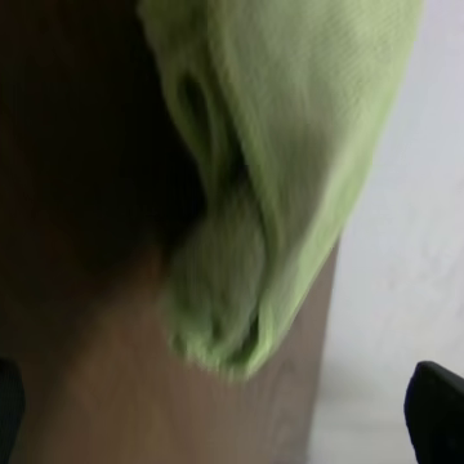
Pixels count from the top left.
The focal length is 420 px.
### End effector frame, image vertical: up or down toward the green cloth at (x=280, y=68)?
Up.

### Determine if the end effector, advanced 0.011 meters along its pointing direction, would still be short of the green cloth at (x=280, y=68). Reply YES or NO.
YES.

### Operator question: is the green cloth at (x=280, y=68) to the gripper's left in this view? Reply YES or NO.
NO.

